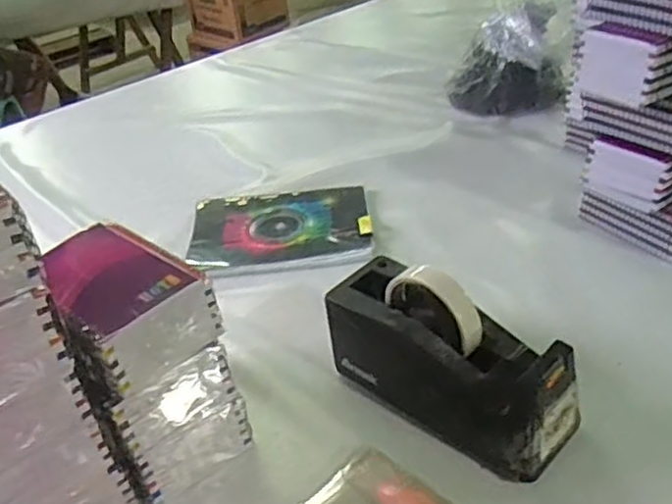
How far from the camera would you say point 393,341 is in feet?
1.749

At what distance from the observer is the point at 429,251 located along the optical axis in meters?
0.753

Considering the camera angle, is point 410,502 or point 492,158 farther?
point 492,158

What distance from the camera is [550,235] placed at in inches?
29.36

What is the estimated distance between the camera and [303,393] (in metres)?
0.604

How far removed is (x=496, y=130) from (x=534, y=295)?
366 mm

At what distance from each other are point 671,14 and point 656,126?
103 millimetres

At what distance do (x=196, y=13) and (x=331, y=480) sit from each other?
2.192 m

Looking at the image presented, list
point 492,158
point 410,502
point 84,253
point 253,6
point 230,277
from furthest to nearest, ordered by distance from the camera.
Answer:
point 253,6, point 492,158, point 230,277, point 84,253, point 410,502

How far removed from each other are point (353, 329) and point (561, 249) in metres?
0.277

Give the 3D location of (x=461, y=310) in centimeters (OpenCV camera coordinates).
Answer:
(9.5, 4.4, 51.0)

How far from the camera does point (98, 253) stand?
0.503 metres

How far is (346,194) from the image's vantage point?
33.10 inches

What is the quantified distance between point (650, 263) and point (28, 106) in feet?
6.535

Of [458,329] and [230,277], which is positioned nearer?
[458,329]

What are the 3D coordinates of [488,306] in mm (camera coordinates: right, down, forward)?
(150, 54, 668)

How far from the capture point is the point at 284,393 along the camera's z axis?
1.987 feet

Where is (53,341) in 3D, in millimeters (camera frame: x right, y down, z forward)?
(-168, 53, 402)

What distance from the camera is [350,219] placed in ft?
2.621

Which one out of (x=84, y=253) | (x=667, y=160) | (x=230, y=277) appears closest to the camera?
(x=84, y=253)

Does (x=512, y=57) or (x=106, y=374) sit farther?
(x=512, y=57)

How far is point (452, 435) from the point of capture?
529mm

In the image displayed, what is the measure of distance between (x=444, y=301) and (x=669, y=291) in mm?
274
